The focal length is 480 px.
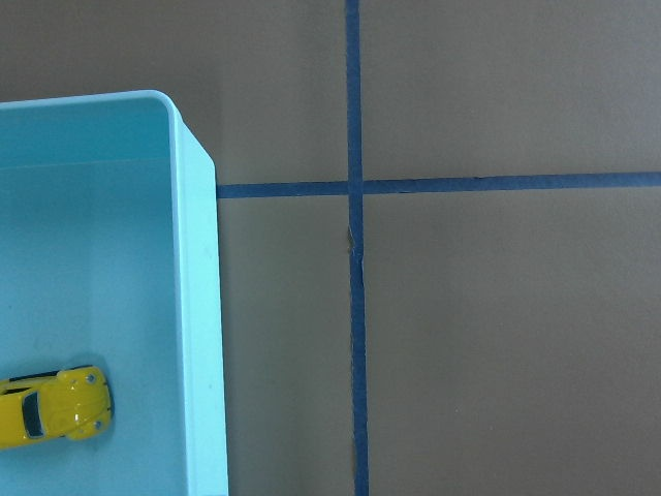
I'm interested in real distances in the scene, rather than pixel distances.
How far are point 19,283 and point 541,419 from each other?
39.2 centimetres

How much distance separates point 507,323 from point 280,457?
188 millimetres

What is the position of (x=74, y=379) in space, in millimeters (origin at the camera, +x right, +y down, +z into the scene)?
(-176, 91, 326)

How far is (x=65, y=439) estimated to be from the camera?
34.8cm

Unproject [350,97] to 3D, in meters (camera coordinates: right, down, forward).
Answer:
(0.014, -0.109, 0.351)

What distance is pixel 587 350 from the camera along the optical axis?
336 millimetres

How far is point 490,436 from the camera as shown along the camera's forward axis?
0.34 metres

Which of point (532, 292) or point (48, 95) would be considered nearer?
point (532, 292)

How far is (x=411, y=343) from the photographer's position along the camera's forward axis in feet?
1.12

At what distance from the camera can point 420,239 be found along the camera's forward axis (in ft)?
1.13

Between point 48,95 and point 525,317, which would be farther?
point 48,95

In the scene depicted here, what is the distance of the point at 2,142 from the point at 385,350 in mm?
290

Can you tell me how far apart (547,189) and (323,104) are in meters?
0.17

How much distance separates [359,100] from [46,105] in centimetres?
20.1

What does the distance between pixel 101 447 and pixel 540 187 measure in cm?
36.9

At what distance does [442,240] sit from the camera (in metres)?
0.34

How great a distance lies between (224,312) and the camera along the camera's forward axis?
34.8cm

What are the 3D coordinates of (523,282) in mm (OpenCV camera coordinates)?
(136, 26, 340)

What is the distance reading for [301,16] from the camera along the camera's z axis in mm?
356

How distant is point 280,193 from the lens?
1.149 feet
